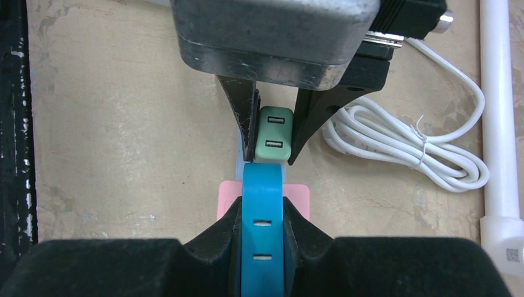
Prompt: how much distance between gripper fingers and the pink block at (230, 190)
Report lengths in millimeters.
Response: approx 32 millimeters

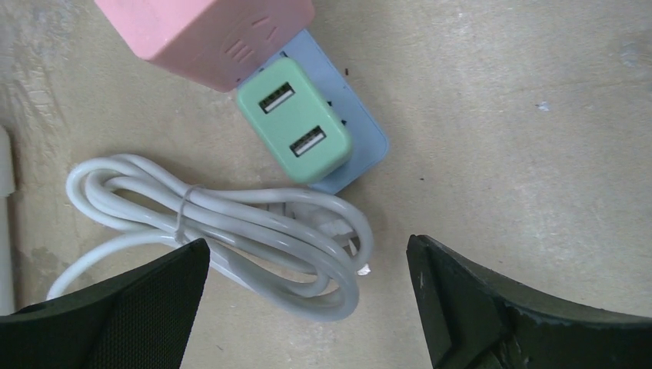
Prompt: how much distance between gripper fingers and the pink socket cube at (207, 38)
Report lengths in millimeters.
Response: approx 90 millimeters

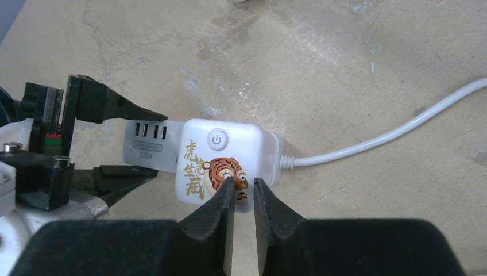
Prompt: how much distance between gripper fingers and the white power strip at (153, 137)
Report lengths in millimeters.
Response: approx 130 millimeters

